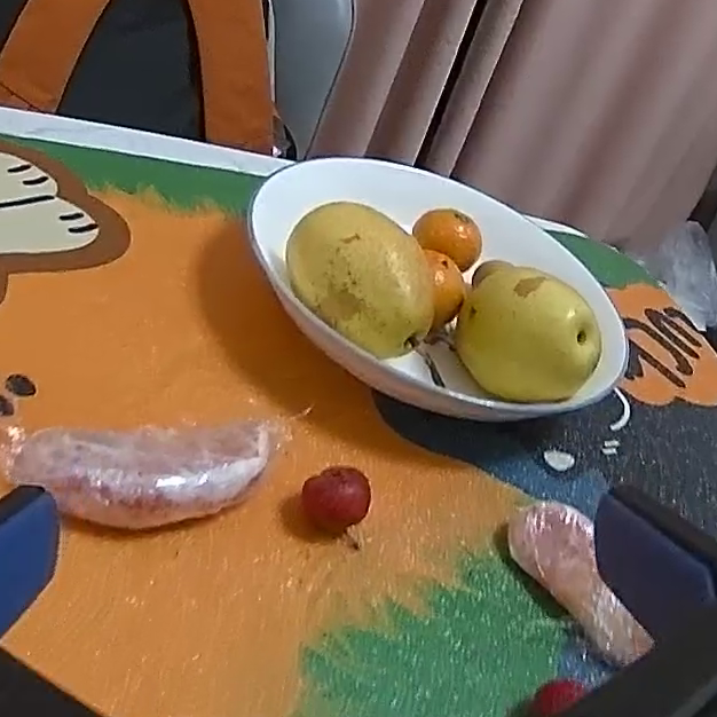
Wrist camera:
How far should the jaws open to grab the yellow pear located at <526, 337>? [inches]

2.7 in

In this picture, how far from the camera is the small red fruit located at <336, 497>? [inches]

11.9 in

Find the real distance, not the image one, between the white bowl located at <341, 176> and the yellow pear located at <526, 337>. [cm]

15.8 cm

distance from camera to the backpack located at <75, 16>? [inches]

27.2 in

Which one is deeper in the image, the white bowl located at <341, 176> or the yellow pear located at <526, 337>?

the white bowl

